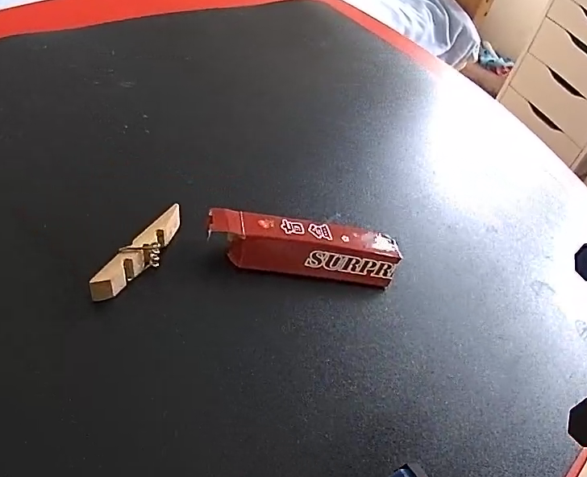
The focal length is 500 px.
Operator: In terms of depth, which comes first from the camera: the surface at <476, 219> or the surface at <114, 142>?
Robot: the surface at <114, 142>
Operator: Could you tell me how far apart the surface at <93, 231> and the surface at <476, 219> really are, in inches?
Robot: roughly 9.2 inches
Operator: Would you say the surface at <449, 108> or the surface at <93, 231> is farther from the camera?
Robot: the surface at <449, 108>
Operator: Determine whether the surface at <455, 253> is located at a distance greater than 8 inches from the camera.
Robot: yes
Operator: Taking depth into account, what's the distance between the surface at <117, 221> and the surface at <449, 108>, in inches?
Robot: roughly 12.6 inches
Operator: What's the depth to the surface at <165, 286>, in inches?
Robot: roughly 8.0 inches
